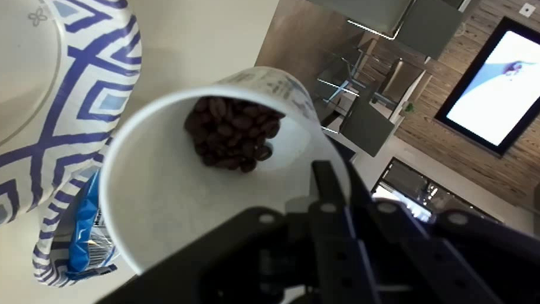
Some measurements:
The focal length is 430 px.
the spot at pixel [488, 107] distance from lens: 391 centimeters
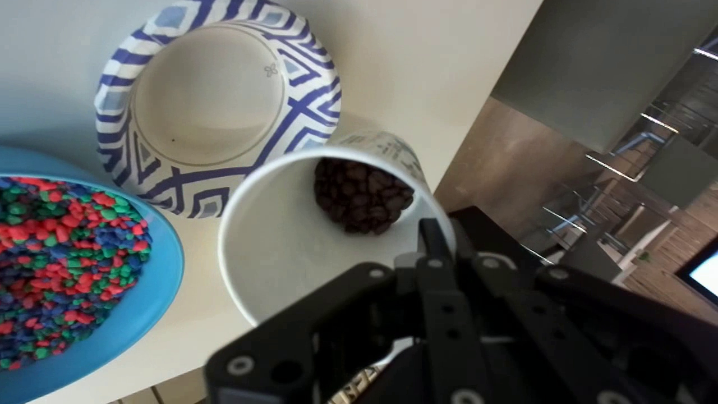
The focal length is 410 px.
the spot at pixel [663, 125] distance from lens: 297 centimeters
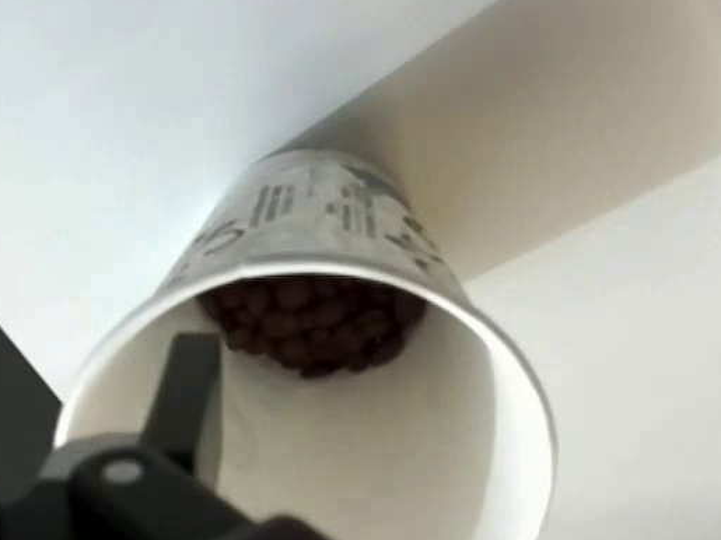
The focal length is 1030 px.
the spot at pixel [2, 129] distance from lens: 27 centimeters
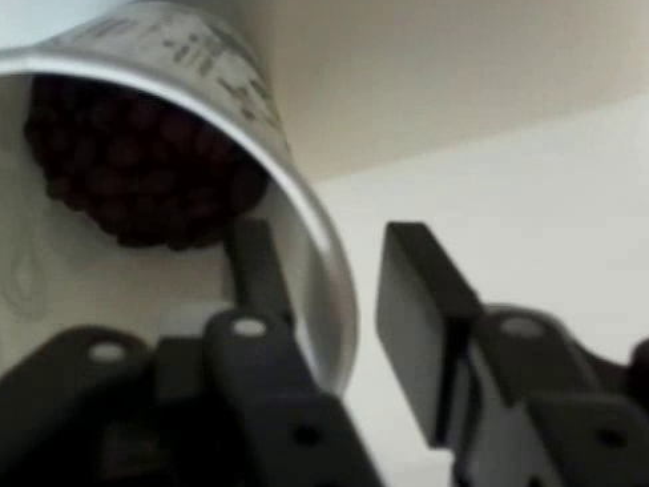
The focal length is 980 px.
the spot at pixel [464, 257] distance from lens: 27 centimeters
